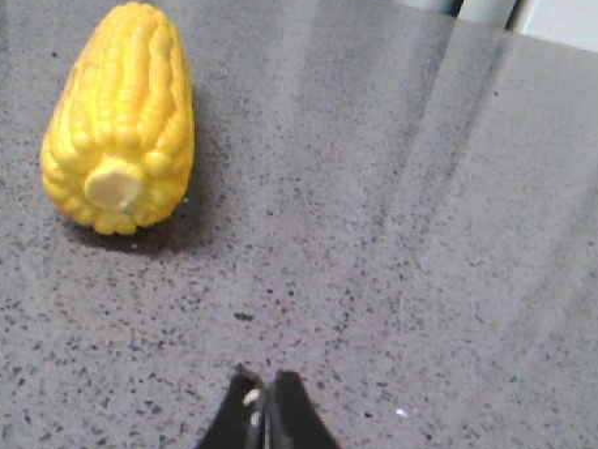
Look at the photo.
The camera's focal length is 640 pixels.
For the tool tip to get to the corn at [119, 142], move it 0.05 metres left, 0.03 metres up and 0.10 metres forward.
